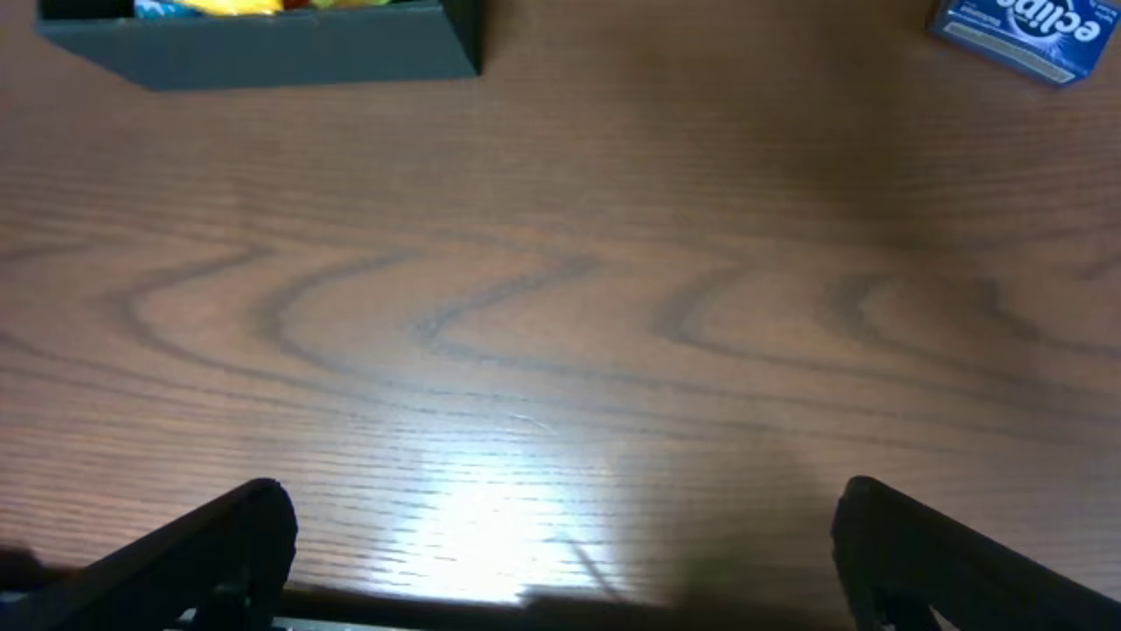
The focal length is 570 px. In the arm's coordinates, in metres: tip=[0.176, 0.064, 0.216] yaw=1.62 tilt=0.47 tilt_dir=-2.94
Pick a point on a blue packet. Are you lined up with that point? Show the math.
Blue packet: at (1044, 35)
Spot straight below the gripper: (587, 390)
Offset right in the image ≈ 0.229 m
Offset up in the image ≈ 0.183 m
Image right, in the arm's axes = (cos(yaw), sin(yaw)) = (cos(1.62), sin(1.62)) = (-0.049, 0.999)
Image up, in the arm's axes = (-sin(yaw), cos(yaw)) = (-0.999, -0.049)
Move = offset right · image right + offset up · image up = 0.229 · (-0.049, 0.999) + 0.183 · (-0.999, -0.049) = (-0.194, 0.220) m
Target = tip + move = (0.176, 0.064) + (-0.194, 0.220) = (-0.018, 0.284) m
Distance to move = √((-0.194)² + 0.220²) = 0.293 m
Lined up (within 0.02 m)? 0.293 ≥ 0.02, so no
